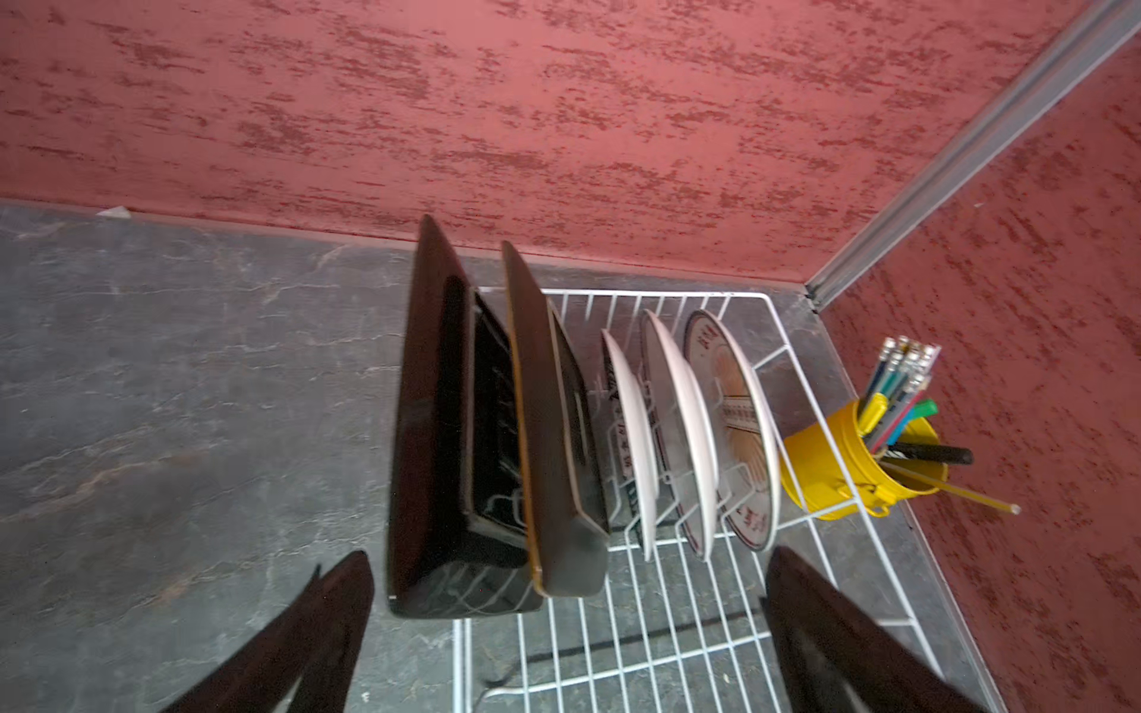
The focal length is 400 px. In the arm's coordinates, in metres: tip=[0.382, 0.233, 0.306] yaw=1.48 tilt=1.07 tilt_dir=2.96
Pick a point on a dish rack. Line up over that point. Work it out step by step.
Dish rack: pixel (667, 642)
Where the gripper would land: (513, 612)
Gap right in the image: about 0.143 m
Gap up in the image: about -0.016 m
Image right, in the arm's axes = (cos(yaw), sin(yaw)) = (cos(1.48), sin(1.48)) = (0.091, 0.996)
Image up, in the arm's axes = (-sin(yaw), cos(yaw)) = (-0.996, 0.091)
Move = gap right * image right + gap up * image up = 0.143 * (0.091, 0.996) + (-0.016) * (-0.996, 0.091) = (0.029, 0.141) m
Target = tip + move = (0.382, 0.233) + (0.029, 0.141) = (0.411, 0.374) m
Length of the move = sqrt(0.029^2 + 0.141^2) = 0.144 m
Lined up before the move (within 0.02 m)? 0.144 >= 0.02, so no
